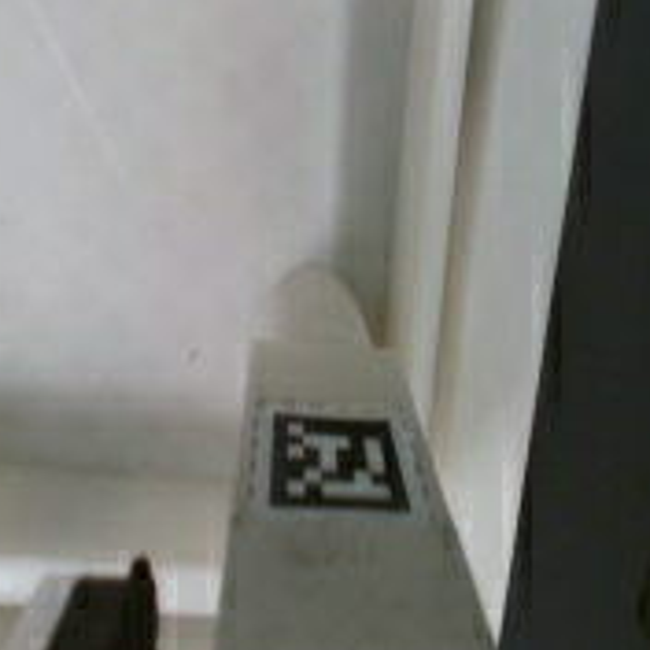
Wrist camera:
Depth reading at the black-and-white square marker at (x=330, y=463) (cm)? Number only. 9.3
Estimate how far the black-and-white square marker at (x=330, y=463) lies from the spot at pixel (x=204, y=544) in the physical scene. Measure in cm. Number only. 6.1
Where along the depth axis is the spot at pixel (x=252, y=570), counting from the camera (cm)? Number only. 7.5
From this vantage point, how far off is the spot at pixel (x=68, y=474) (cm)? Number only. 15.3
